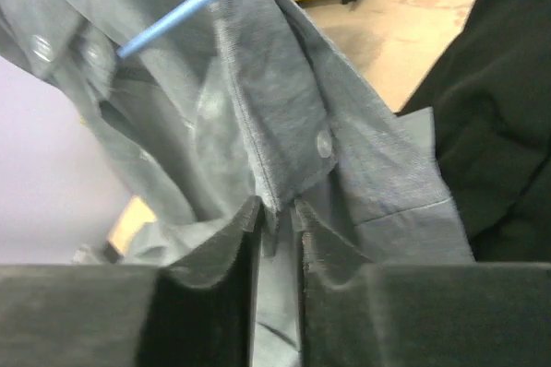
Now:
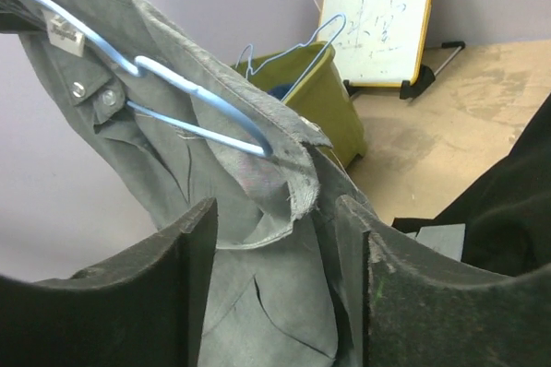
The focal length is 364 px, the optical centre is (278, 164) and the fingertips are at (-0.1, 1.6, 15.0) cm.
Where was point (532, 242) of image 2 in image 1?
[497, 104]
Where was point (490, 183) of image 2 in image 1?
[448, 63]
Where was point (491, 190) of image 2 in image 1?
[451, 69]
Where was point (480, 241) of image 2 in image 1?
[448, 117]
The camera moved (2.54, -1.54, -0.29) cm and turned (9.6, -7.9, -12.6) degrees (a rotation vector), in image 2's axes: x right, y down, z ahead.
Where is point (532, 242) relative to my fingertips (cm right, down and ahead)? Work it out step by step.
Match in image 1: (497, 104)
Lens distortion: small
Without the rotation = (497, 104) rotated by (-9.6, 7.9, 12.6) degrees = (573, 222)
Disparity in x = 573 - 532 = 41 px
Pixels from centre = 573 - 278 = 295 px
Depth = (focal length × move right - pixels from centre × move ahead) / disparity = (364 × 2.54 - 295 × (-0.29)) / 41 = (924.56 - (-85.55)) / 41 = 1010.11 / 41 = 24.6 cm
Right of the camera ≈ 17.4 cm
Down from the camera ≈ 5.4 cm
From the fingertips = (right, down, depth) - fingertips = (17.4, 5.4, 24.6) - (-0.1, 1.6, 15.0) = (17.5, 3.8, 9.6) cm
If I closed now, would that point be between the fingertips? no
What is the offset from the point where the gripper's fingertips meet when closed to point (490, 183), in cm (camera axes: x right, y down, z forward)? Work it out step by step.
Match in image 1: (448, 63)
Lens distortion: small
Without the rotation = (448, 63) rotated by (-9.6, 7.9, 12.6) degrees = (521, 167)
Disparity in x = 521 - 490 = 31 px
Pixels from centre = 521 - 278 = 243 px
Depth = (focal length × move right - pixels from centre × move ahead) / disparity = (364 × 2.54 - 243 × (-0.29)) / 31 = (924.56 - (-70.47)) / 31 = 995.03 / 31 = 32.1 cm
Right of the camera ≈ 19.0 cm
Down from the camera ≈ 1.7 cm
From the fingertips = (right, down, depth) - fingertips = (19.0, 1.7, 32.1) - (-0.1, 1.6, 15.0) = (19.1, 0.1, 17.1) cm
If I closed now, would that point be between the fingertips? no
